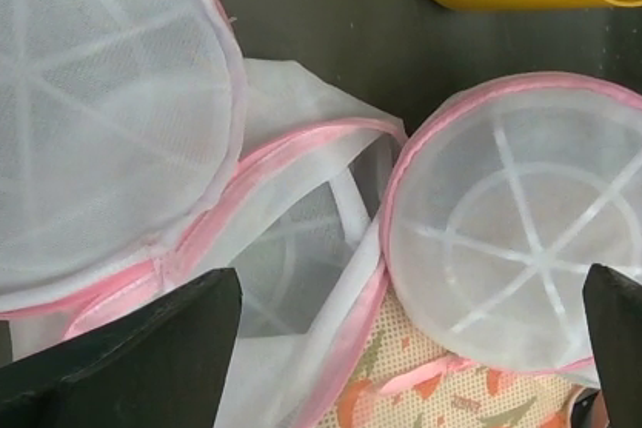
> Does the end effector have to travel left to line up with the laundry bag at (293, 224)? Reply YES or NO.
YES
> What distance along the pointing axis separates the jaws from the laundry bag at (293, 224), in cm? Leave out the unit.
10.3
